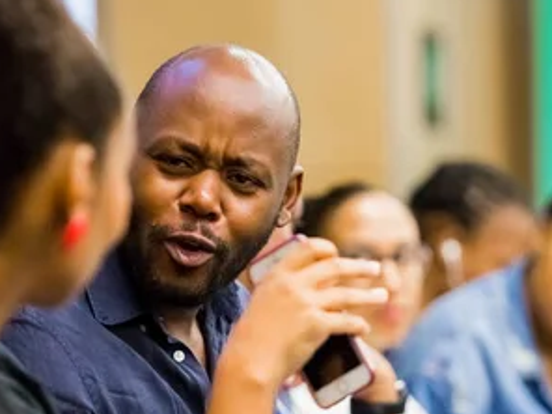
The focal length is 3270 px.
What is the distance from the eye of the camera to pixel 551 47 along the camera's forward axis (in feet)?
28.9

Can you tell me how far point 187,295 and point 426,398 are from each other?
2.55 metres

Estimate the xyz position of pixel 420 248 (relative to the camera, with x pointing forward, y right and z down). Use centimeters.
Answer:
(591, 26, 8)

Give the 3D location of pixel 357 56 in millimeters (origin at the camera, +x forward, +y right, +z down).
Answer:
(7520, 187, -345)

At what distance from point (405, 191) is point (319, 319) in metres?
5.25

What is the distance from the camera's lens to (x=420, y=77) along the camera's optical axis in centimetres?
845

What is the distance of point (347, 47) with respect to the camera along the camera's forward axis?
7507mm

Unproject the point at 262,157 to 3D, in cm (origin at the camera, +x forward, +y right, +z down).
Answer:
(314, -1, -5)

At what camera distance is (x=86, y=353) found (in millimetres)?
2949

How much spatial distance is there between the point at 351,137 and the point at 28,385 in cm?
505

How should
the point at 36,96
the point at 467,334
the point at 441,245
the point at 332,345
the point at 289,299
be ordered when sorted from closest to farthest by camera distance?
the point at 36,96 < the point at 289,299 < the point at 332,345 < the point at 467,334 < the point at 441,245

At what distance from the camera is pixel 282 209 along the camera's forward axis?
3375mm

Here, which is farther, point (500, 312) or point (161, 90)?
point (500, 312)

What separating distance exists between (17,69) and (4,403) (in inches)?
13.2

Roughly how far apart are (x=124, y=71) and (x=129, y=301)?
4449 millimetres

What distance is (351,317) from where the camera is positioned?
9.16ft

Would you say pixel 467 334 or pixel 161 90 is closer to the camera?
pixel 161 90

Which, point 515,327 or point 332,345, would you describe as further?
point 515,327

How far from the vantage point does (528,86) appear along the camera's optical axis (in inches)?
383

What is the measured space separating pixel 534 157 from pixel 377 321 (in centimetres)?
363

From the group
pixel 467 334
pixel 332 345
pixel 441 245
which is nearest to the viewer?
pixel 332 345

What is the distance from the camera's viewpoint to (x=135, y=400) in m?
2.96

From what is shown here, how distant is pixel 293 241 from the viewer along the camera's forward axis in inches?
129
